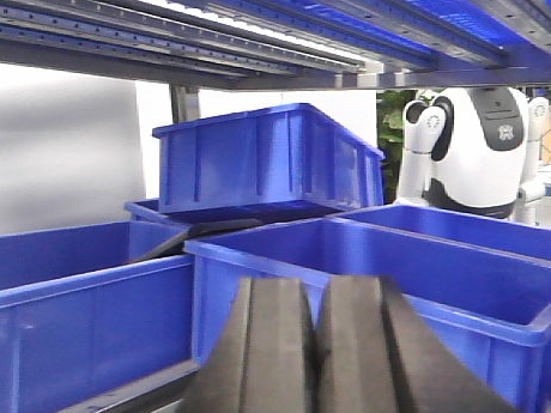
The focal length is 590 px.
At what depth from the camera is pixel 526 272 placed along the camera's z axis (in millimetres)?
888

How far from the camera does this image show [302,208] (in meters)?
1.117

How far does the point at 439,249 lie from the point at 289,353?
921mm

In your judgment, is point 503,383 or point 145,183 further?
point 145,183

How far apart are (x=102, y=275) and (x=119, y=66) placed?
0.515m

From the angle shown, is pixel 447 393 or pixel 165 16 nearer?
pixel 447 393

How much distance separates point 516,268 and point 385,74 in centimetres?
57.0

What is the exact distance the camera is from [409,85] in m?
1.263

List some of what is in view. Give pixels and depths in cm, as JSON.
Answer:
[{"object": "white humanoid-looking machine", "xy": [476, 149], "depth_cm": 177.6}]

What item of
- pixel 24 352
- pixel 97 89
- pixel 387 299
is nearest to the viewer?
pixel 387 299

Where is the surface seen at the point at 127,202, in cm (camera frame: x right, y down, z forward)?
(-30.8, -0.9, 126.1)

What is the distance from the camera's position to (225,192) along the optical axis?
115.1cm

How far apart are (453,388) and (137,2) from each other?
80.1 centimetres

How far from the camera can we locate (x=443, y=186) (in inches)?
72.58

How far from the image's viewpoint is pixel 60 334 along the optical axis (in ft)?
2.432

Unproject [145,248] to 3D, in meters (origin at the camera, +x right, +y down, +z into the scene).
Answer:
(-0.252, 0.080, 1.181)

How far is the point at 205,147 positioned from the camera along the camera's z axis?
1194 millimetres

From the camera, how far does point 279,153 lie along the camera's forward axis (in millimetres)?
1093
